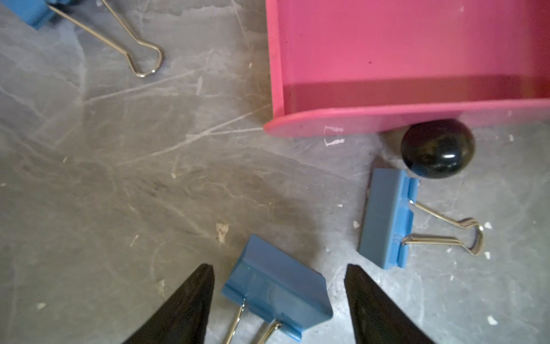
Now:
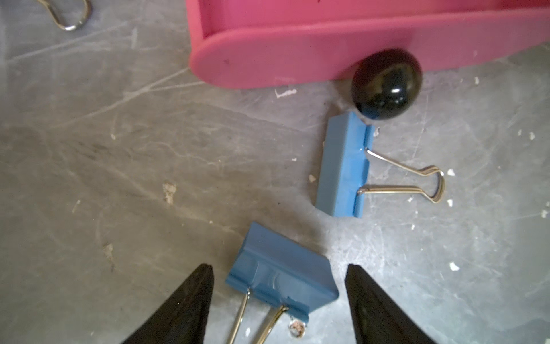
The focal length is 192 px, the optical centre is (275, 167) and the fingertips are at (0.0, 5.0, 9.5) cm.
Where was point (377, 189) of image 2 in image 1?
[419, 239]
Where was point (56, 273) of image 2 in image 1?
[110, 306]
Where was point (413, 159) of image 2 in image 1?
[452, 210]
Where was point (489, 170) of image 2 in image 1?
[525, 225]
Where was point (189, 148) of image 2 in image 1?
[243, 190]
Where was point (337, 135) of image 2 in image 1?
[385, 188]
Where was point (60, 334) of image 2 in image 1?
out of view
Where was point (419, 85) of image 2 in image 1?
[472, 150]
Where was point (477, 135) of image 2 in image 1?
[512, 190]
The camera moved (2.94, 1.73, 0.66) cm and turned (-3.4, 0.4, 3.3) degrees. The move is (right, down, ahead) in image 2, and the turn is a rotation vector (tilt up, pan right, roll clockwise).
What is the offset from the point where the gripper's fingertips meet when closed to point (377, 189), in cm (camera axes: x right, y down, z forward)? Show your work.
In image 1: (419, 239)
Lens distortion: small
Corrected for the turn = (419, 239) rotated by (3.4, -0.4, -3.3) degrees = (418, 218)
Disparity in x = 418 - 377 = 41 px
Pixels from centre = 418 - 275 = 143 px
Depth = (focal length · move right - pixels from centre · move ahead) / disparity = (192 · 2.94 - 143 · 0.66) / 41 = (564.48 - 94.38) / 41 = 470.1 / 41 = 11.5 cm
Right of the camera = (x - centre x) · depth / focal length = (377 - 275) · 11.5 / 192 = 6.1 cm
Down from the camera = (y - centre y) · depth / focal length = (189 - 167) · 11.5 / 192 = 1.3 cm
Offset = (right, down, depth) - fingertips = (6.1, 1.3, 11.5) - (0.0, 5.0, 9.5) = (6.1, -3.7, 2.0) cm
Between the fingers? no
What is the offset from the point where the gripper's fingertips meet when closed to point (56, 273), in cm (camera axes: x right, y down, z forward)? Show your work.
In image 1: (110, 306)
Lens distortion: small
Corrected for the turn = (110, 306) rotated by (3.4, -0.4, -3.3) degrees = (122, 299)
Disparity in x = 122 - 56 = 66 px
Pixels from centre = 122 - 275 = -153 px
Depth = (focal length · move right - pixels from centre · move ahead) / disparity = (192 · 2.94 - (-153) · 0.66) / 66 = (564.48 - (-100.98)) / 66 = 665.46 / 66 = 10.1 cm
Right of the camera ≈ -11.6 cm
Down from the camera ≈ 5.3 cm
Offset = (right, down, depth) - fingertips = (-11.6, 5.3, 10.1) - (0.0, 5.0, 9.5) = (-11.6, 0.3, 0.6) cm
Between the fingers? no
